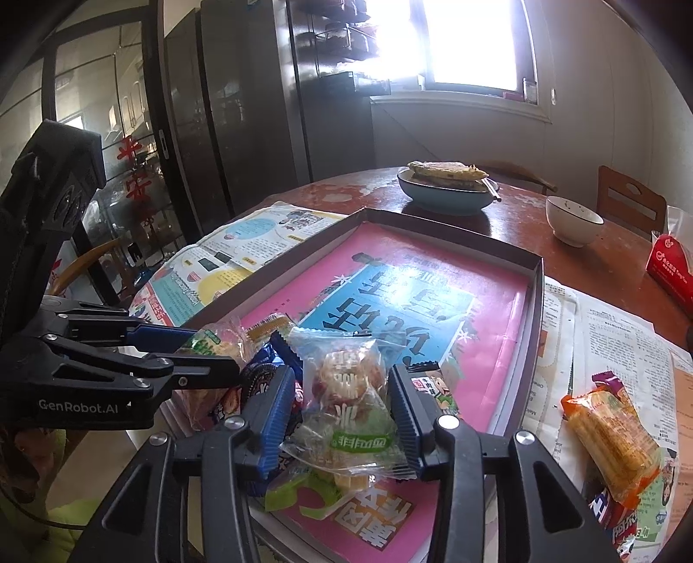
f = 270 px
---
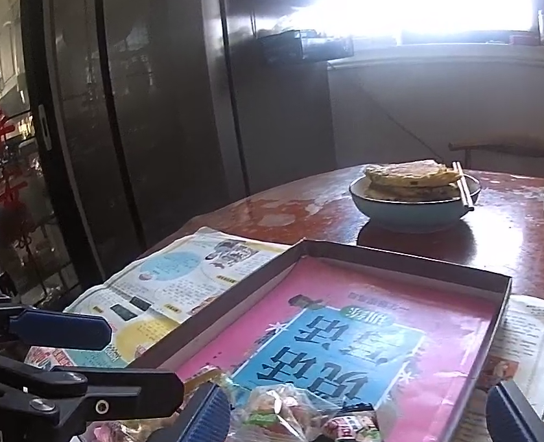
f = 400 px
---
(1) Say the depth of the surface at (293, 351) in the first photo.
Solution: Around 14.9 cm
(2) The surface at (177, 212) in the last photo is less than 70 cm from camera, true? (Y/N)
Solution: N
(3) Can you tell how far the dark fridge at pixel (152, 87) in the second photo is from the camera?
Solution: Around 111.9 cm
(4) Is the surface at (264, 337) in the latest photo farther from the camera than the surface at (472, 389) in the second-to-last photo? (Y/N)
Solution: Y
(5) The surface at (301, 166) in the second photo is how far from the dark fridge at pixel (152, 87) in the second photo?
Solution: Around 57.0 cm
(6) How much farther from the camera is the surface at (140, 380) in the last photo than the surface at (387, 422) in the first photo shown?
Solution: 3.6 cm
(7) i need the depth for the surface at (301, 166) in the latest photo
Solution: Around 135.9 cm
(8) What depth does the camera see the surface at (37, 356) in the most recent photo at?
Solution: Around 38.8 cm
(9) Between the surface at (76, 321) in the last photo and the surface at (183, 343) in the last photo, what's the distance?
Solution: Around 13.9 cm
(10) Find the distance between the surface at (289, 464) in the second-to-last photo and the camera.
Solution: Around 10.4 cm
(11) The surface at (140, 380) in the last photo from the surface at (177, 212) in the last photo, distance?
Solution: Around 112.2 cm
